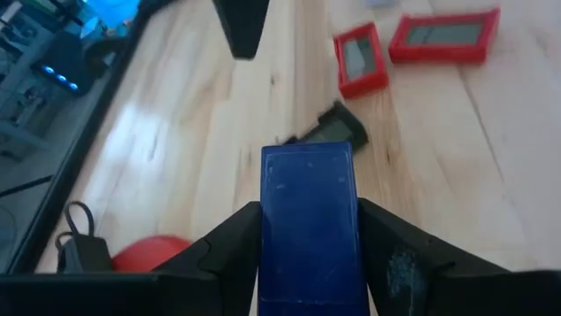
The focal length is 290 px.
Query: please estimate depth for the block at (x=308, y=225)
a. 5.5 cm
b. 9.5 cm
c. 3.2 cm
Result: b
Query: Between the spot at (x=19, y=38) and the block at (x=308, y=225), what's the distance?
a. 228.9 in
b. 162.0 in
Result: b
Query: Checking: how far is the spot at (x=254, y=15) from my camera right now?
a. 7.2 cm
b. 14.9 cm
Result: b
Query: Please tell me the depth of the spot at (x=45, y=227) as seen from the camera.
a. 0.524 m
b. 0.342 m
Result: b
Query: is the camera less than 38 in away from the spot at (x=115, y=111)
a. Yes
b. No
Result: a
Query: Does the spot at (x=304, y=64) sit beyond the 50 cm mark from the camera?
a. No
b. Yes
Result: a
